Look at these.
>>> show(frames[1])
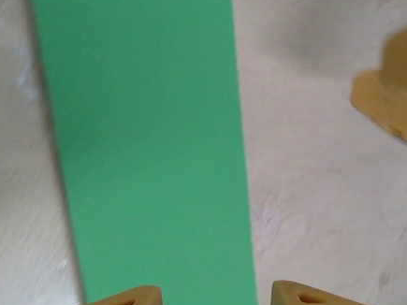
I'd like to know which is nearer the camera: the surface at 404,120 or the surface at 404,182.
surface at 404,120
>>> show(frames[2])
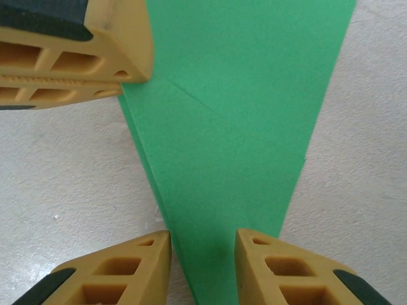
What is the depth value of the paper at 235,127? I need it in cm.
11.5
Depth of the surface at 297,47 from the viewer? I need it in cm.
12.2
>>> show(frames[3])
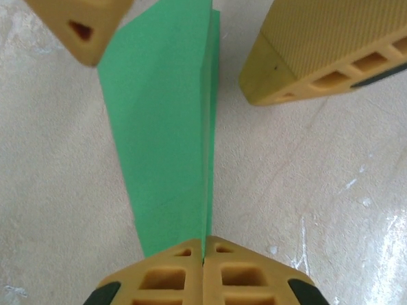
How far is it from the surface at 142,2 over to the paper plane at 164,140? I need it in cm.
9.8
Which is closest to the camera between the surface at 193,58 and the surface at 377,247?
surface at 377,247
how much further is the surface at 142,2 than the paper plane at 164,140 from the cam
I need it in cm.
3.0
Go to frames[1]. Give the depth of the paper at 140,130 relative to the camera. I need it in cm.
15.5
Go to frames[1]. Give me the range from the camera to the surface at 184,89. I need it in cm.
16.8
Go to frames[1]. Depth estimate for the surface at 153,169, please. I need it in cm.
16.0
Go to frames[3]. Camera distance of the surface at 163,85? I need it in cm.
15.0
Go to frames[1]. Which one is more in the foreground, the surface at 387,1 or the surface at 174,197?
surface at 174,197
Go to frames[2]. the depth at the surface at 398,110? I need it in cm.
11.9
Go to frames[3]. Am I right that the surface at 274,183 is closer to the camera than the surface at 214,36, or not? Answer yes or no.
Yes.
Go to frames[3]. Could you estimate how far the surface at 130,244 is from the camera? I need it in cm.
12.6
